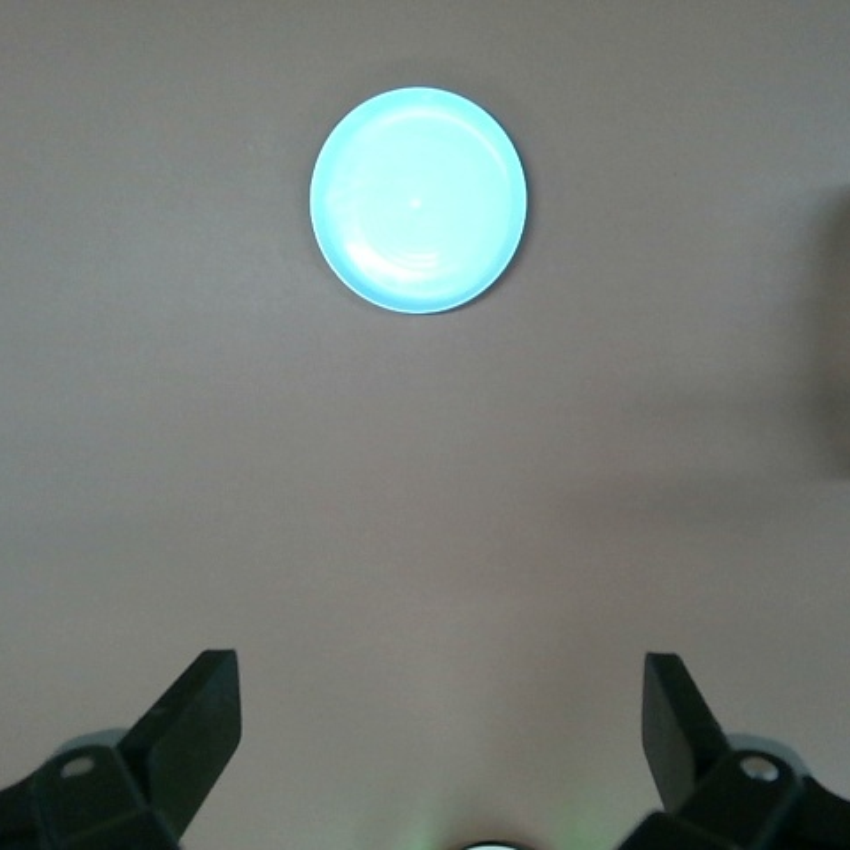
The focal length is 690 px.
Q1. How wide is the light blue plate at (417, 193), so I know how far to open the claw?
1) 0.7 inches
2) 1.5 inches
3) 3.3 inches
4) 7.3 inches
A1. 4) 7.3 inches

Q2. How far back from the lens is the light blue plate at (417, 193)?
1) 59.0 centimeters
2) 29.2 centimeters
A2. 1) 59.0 centimeters

